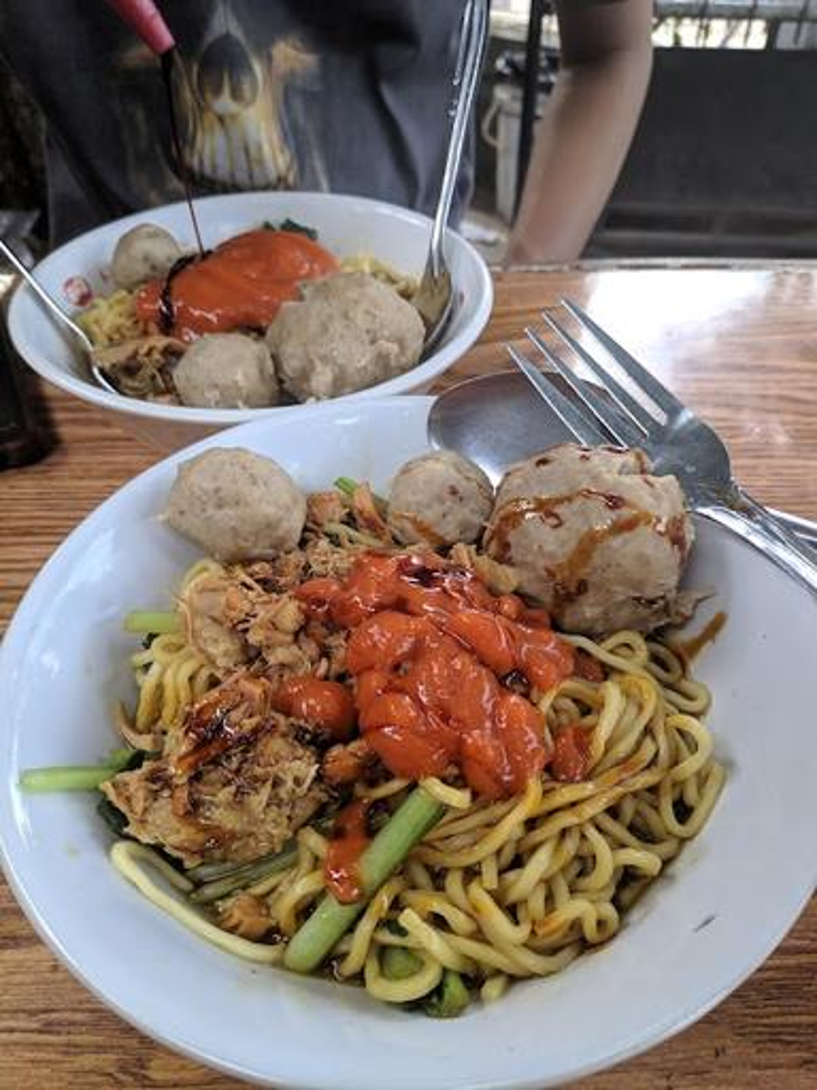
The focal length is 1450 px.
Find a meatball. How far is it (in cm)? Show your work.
Pixel: (592, 537)
Opposite edges: (503, 477), (677, 592)
Apparent size = √((677 - 503)² + (592 - 477)²) = 209 px
Actual size ≈ 5.2 cm
Distance from the camera = focal length · actual size / apparent size = 1450 · 5.2 / 209 = 36.1 cm
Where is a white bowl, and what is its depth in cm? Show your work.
Pixel: (218, 226)
Opposite edges: (13, 333), (481, 260)
Apparent size = √((481 - 13)² + (333 - 260)²) = 474 px
Actual size ≈ 17.7 cm
Distance from the camera = focal length · actual size / apparent size = 1450 · 17.7 / 474 = 54.1 cm
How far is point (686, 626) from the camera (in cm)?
38.0
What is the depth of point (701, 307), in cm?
55.7
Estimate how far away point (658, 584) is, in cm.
36.2
